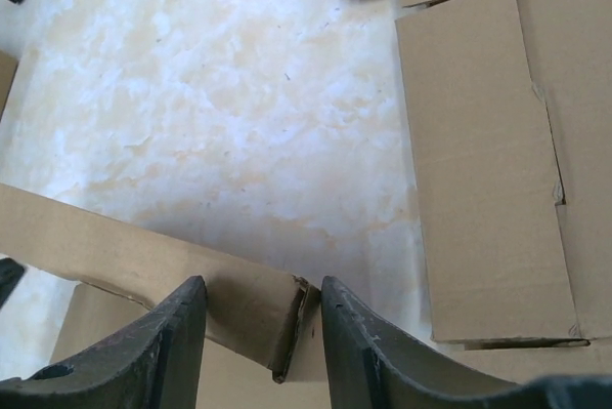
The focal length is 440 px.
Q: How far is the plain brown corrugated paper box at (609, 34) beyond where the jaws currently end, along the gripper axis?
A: 12.0 centimeters
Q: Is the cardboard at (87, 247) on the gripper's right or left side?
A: left
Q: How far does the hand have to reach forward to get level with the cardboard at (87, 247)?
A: 2.6 centimeters
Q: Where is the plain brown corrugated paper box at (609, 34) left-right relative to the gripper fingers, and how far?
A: right: 16.1 centimeters
